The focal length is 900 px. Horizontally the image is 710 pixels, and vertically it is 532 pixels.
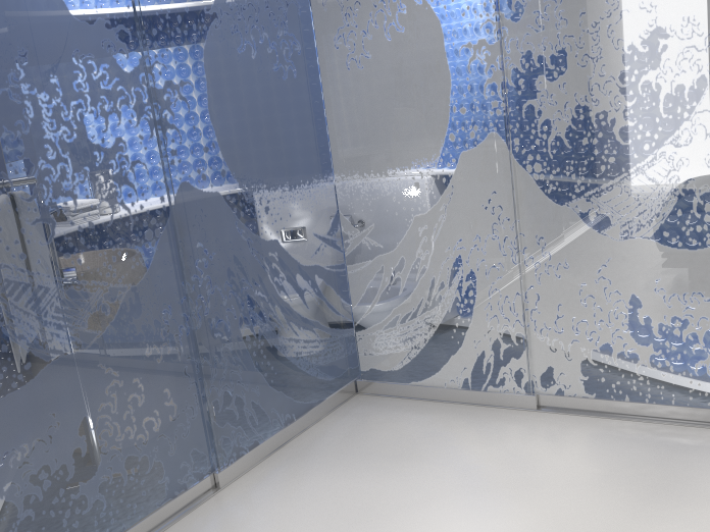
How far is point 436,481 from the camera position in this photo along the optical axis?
340cm

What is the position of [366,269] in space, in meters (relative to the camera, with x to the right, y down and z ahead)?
(0.05, 0.02, 4.21)

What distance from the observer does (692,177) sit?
337cm

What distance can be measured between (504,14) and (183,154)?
1.37 meters

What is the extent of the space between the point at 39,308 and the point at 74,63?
2.66ft

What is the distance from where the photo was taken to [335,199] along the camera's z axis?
14.0ft

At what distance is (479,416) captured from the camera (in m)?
3.96

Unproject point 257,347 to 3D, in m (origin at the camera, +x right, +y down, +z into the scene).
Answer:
(-0.41, 0.34, 3.77)

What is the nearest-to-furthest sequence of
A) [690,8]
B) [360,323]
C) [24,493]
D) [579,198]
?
[24,493] < [690,8] < [579,198] < [360,323]

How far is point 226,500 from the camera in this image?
3.47m

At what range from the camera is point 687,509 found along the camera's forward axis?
2.97m

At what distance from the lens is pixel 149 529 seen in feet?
10.7

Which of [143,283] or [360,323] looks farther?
[360,323]

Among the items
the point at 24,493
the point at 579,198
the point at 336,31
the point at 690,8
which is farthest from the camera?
the point at 336,31

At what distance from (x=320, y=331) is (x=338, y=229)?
1.62 feet

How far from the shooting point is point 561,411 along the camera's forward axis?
388cm

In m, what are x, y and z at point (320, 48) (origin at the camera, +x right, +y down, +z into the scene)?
(-0.15, -0.96, 4.04)

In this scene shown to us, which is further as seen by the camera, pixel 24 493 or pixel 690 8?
pixel 690 8

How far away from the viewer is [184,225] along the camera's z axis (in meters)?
3.40

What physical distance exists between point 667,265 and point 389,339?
4.38ft

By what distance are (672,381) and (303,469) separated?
153 cm

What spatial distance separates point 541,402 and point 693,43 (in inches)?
62.9
